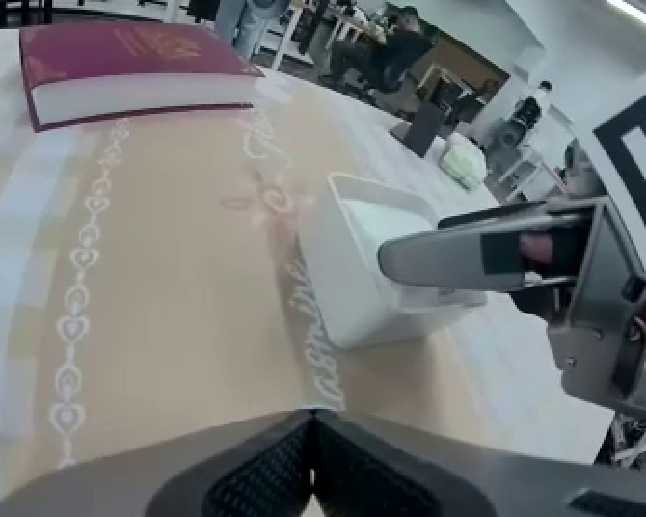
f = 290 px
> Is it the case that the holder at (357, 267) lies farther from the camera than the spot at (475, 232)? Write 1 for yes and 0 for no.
1
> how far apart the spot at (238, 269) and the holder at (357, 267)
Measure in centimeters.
approx 9 cm
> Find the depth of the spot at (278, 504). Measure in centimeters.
7 cm or so.
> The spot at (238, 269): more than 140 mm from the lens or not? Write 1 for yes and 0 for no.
1
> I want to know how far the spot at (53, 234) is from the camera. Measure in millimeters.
The spot at (53, 234) sits about 156 mm away.
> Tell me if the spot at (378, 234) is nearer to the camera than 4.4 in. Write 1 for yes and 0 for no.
0
